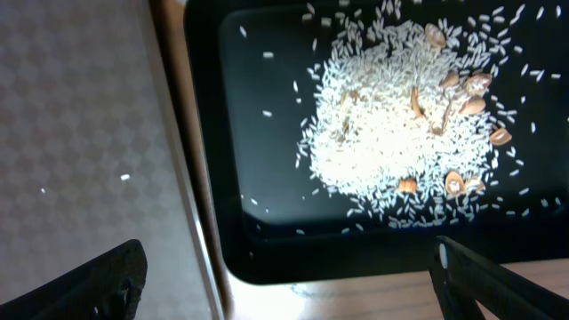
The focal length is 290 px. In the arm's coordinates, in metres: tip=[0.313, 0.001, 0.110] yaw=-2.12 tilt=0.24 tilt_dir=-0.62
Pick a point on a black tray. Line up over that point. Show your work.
Black tray: pixel (242, 81)
Where the gripper would land: (279, 175)
Gap right in the picture ~ -0.026 m
Gap up in the picture ~ 0.067 m
Picture right, in the arm's axes = (cos(yaw), sin(yaw)) = (cos(-2.12), sin(-2.12)) = (-0.522, -0.853)
Picture up, in the arm's axes = (-sin(yaw), cos(yaw)) = (0.853, -0.522)
Move = gap right * picture right + gap up * picture up = -0.026 * (-0.522, -0.853) + 0.067 * (0.853, -0.522) = (0.071, -0.013) m
Goal = tip + move = (0.313, 0.001) + (0.071, -0.013) = (0.384, -0.012) m
Length of the move = sqrt(0.071**2 + (-0.013)**2) = 0.072 m
Already lined up (within 0.02 m)? 0.072 >= 0.02, so no
